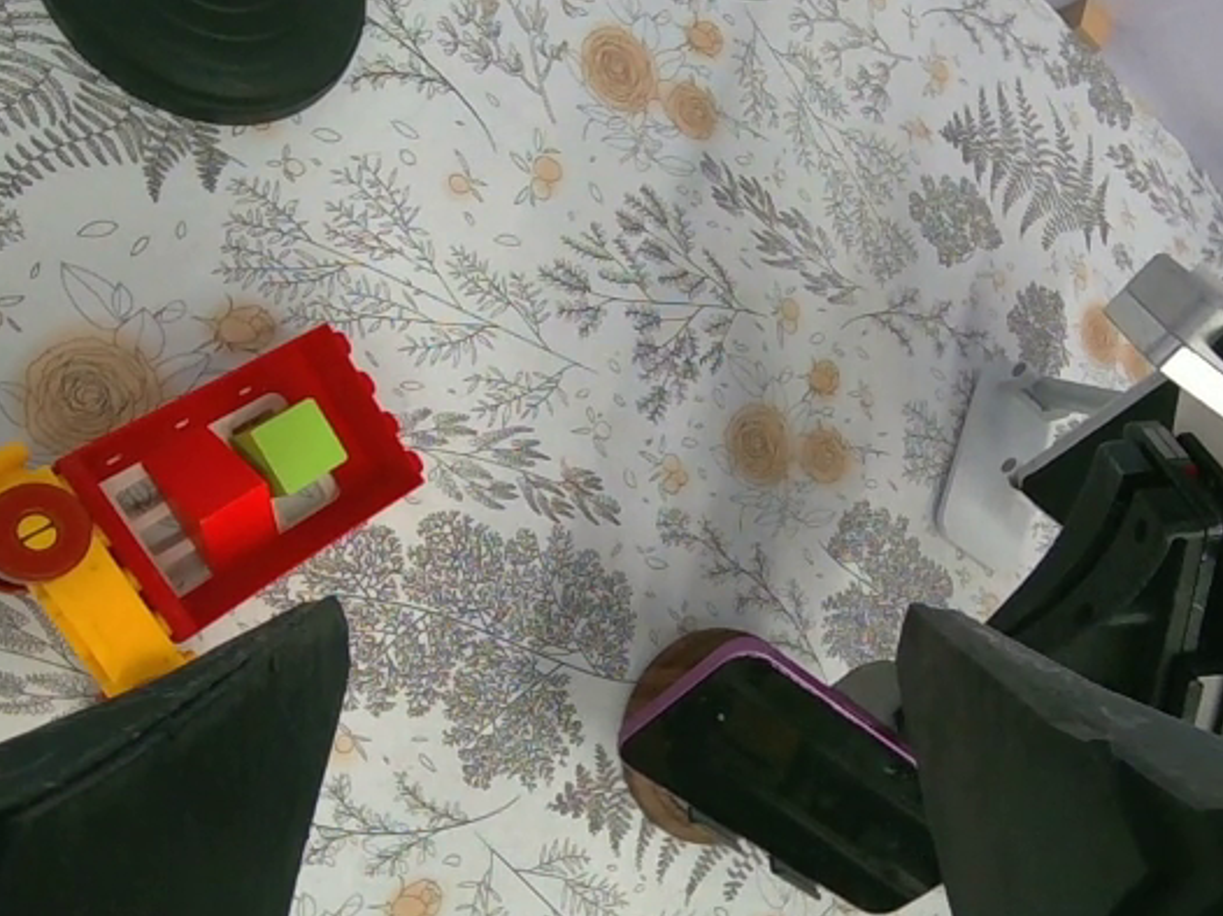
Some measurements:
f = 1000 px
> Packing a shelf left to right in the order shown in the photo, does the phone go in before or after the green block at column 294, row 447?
after
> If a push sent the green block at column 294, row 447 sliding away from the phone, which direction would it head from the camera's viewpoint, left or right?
left
